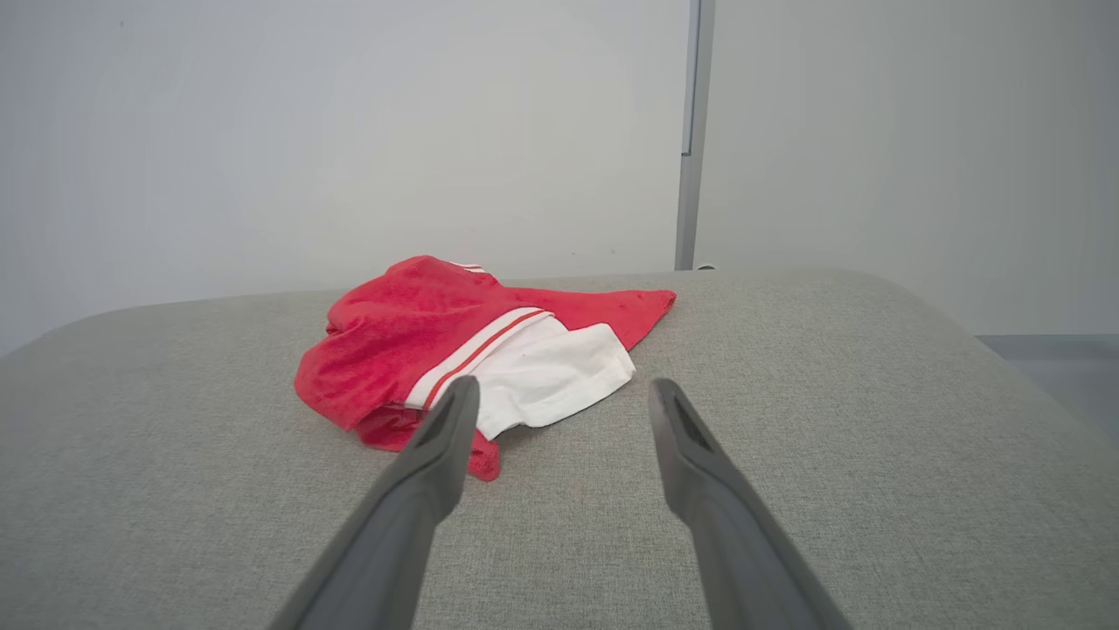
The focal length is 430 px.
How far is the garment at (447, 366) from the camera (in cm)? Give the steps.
Physical span ~ 19.3 cm
Edge pixels: (313, 347), (614, 390)
Span in pixels = sqrt((614 - 313)**2 + (390 - 347)**2) = 304 px
Distance from the camera = focal length * physical span / span in pixels = 430 * 19.3 / 304 = 27.3 cm
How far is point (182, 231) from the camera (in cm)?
72.4
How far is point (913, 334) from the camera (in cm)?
35.8
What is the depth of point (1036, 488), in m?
0.226
